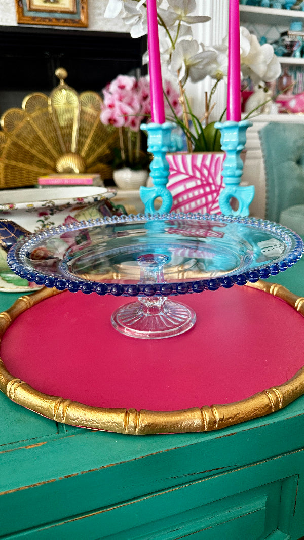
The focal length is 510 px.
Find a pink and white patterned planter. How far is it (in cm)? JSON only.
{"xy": [196, 180], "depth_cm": 106.8}
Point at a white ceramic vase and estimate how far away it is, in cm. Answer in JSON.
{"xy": [129, 178], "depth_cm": 162.5}
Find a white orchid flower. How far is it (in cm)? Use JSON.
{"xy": [257, 58], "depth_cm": 106.8}
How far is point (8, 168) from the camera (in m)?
1.689
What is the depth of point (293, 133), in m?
1.998
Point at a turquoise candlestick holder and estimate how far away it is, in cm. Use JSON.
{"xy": [234, 168], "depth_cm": 85.8}
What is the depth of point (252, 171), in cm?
230.2
